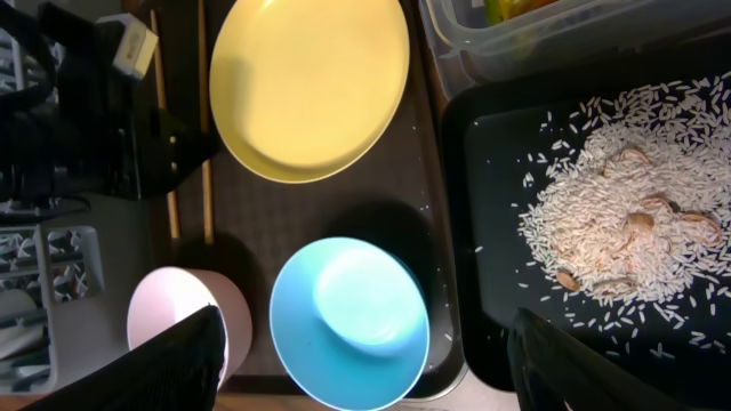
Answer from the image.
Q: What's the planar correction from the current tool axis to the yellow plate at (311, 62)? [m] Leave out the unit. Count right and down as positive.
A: -0.045, -0.050
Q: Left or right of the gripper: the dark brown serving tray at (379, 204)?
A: right
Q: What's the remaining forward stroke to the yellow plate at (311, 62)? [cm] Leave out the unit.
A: 26.2
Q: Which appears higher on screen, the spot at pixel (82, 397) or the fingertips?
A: the fingertips
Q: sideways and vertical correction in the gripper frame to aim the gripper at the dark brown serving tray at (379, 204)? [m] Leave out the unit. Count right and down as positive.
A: 0.013, 0.051
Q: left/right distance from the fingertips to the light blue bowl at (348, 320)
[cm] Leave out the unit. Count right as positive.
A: -1.2
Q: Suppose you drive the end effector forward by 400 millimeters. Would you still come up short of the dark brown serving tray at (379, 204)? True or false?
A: false
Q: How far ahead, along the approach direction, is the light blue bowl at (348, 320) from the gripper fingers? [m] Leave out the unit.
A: 0.159
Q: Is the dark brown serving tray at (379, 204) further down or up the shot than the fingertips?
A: up
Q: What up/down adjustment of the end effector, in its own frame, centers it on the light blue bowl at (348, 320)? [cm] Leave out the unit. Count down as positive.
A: 13.6
